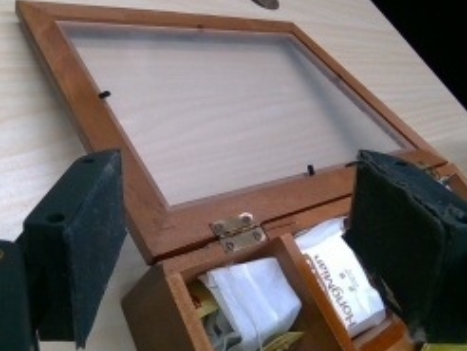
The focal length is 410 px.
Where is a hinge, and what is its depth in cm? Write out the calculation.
Pixel: (240, 232)
Edges: (233, 217), (244, 248)
Span in pixels = sqrt((244 - 233)^2 + (248 - 217)^2) = 33 px
Real span ≈ 1.5 cm
Distance = focal length * real span / span in pixels = 410 * 1.5 / 33 = 18.6 cm
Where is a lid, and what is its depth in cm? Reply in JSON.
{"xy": [240, 118], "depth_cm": 31.0}
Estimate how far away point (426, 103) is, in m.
0.484
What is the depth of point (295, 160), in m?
0.310
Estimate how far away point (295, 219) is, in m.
0.201
